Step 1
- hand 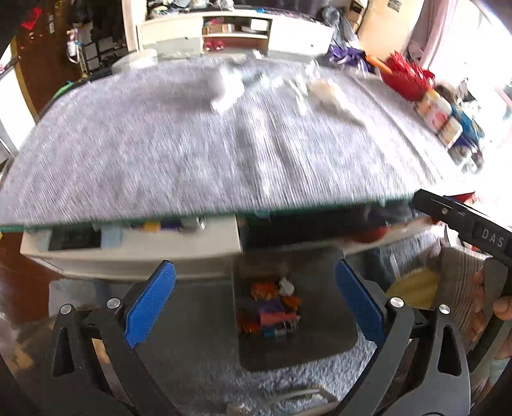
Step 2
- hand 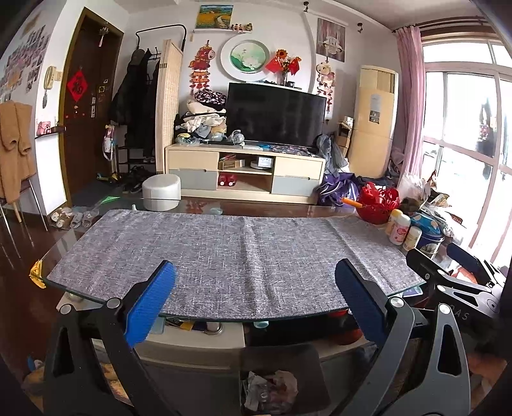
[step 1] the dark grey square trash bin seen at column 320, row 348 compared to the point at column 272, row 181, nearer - the point at column 272, row 181
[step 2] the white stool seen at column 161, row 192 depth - 129 centimetres
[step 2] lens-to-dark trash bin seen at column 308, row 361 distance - 35 centimetres
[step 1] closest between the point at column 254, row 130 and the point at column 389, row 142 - the point at column 254, row 130
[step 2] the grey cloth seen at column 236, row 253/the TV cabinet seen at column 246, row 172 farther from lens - the TV cabinet
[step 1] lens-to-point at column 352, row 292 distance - 8 centimetres
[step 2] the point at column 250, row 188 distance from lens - 187 centimetres
